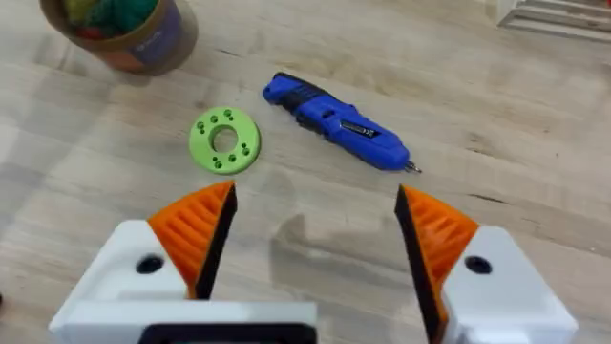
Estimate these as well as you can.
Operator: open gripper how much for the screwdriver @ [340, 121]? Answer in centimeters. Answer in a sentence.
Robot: A gripper closing on the screwdriver @ [340, 121] needs an opening of about 4.5 centimeters.
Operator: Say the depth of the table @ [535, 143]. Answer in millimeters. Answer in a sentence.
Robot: The table @ [535, 143] has a depth from the camera of 406 millimeters.
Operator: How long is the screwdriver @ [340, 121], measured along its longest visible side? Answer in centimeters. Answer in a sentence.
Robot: Along its longest axis, the screwdriver @ [340, 121] measures 18.4 centimeters.
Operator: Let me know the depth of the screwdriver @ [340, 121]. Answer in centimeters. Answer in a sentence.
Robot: Looking through the camera, the screwdriver @ [340, 121] is about 36.9 centimeters away.
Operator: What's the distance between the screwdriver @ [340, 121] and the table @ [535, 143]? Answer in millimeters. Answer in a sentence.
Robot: The Euclidean distance from the screwdriver @ [340, 121] to the table @ [535, 143] measures 234 millimeters.
